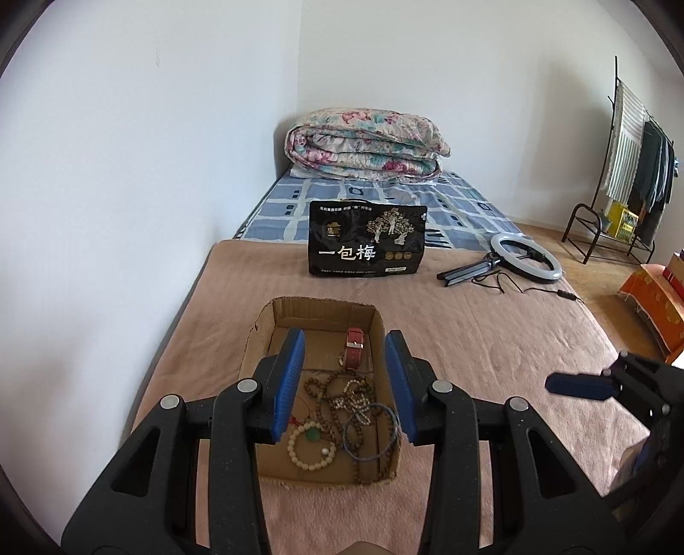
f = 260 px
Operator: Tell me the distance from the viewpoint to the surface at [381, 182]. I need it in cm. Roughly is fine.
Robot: around 115 cm
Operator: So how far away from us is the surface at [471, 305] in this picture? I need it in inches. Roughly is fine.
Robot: around 19 in
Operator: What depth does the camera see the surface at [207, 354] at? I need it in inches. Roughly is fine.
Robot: around 14 in
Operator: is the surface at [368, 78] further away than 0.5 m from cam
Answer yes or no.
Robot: yes
